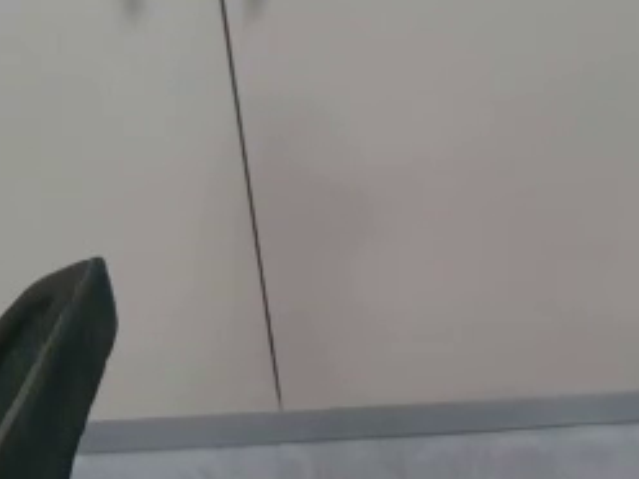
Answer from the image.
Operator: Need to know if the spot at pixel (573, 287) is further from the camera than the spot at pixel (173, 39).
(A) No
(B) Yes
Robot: (B) Yes
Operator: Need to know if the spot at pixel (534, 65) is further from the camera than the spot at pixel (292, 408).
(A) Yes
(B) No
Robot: (B) No
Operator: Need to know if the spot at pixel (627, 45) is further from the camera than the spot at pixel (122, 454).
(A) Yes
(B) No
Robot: (B) No
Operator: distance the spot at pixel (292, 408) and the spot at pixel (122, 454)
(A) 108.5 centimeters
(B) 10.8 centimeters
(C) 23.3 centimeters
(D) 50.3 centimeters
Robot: (C) 23.3 centimeters
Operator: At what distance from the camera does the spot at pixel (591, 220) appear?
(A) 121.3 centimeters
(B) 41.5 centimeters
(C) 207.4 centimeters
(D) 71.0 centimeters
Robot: (D) 71.0 centimeters
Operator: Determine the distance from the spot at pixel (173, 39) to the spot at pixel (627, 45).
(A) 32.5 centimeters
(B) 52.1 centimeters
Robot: (A) 32.5 centimeters
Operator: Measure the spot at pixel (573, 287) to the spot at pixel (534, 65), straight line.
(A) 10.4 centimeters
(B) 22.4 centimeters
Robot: (B) 22.4 centimeters
